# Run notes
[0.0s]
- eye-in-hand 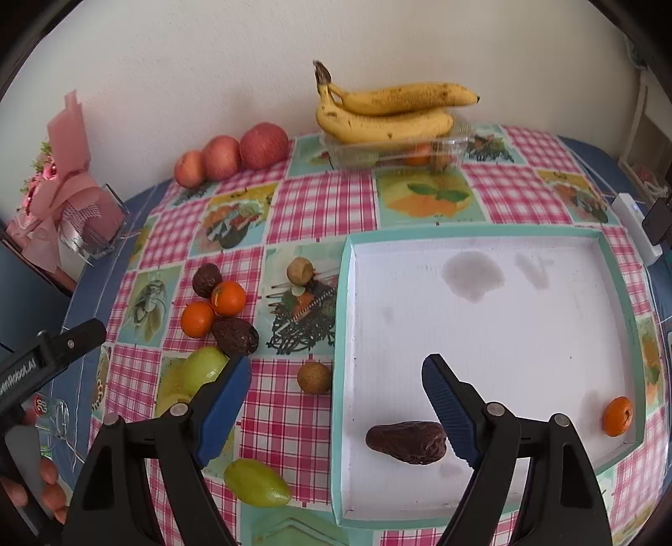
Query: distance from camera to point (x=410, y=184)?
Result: 275 mm.
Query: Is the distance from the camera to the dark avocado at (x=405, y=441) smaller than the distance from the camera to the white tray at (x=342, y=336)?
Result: Yes.
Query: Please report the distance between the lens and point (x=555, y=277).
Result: 183 mm.
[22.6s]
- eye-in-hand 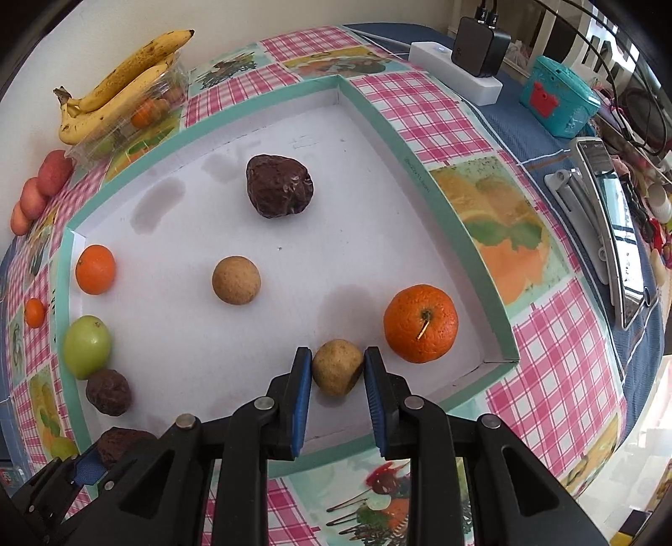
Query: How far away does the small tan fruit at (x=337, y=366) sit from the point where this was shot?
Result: 109 mm.
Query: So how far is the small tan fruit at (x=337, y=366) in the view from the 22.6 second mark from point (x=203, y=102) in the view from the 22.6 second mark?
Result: 297 mm.
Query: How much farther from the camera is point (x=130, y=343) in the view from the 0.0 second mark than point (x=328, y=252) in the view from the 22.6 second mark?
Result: 118 mm.
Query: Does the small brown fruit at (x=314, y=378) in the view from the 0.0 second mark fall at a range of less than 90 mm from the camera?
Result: No.
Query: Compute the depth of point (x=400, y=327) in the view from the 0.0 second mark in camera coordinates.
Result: 201 mm.
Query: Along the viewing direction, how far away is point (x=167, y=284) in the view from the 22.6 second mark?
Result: 144 mm.
